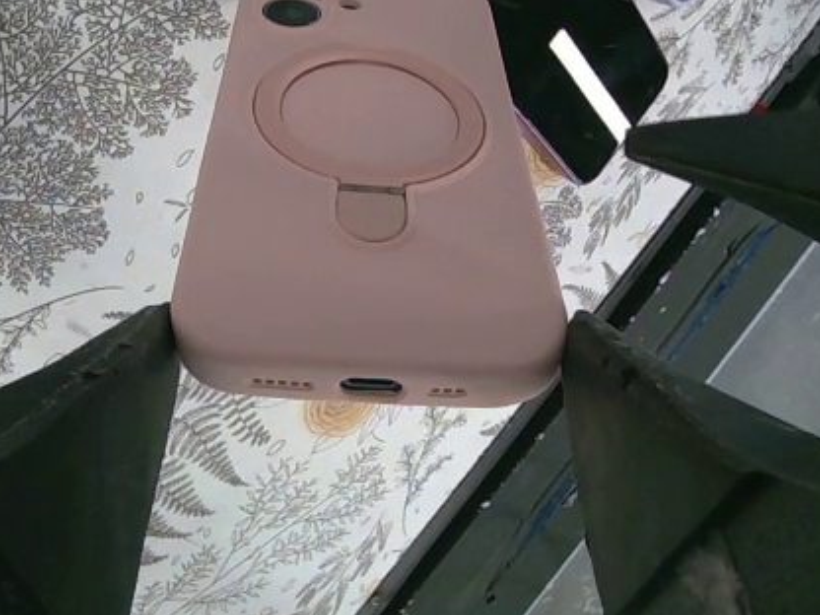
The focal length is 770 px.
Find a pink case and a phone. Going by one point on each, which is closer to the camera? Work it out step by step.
Pink case: at (365, 243), depth ~ 15.0 cm
Phone: at (584, 62), depth ~ 32.1 cm
Compare the depths: 15.0 < 32.1
Answer: pink case
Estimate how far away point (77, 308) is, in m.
0.253
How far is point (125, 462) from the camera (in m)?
0.115
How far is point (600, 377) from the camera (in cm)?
12.1
